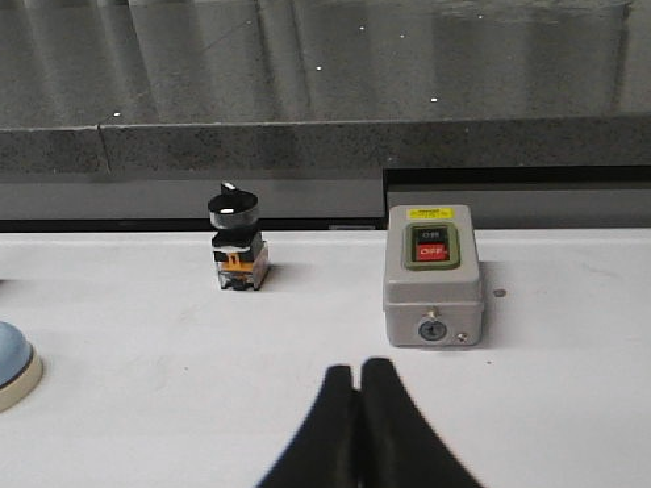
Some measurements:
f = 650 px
sensor-to-spot at (109, 376) distance	40.2 centimetres.
the spot at (524, 186) to the switch box at (434, 275) straight line	17.5 centimetres.
the switch box at (434, 275) depth value	37.2 centimetres.
the spot at (338, 265) distance from lens	48.8 centimetres.
estimated depth of the spot at (337, 307)	44.1 centimetres.
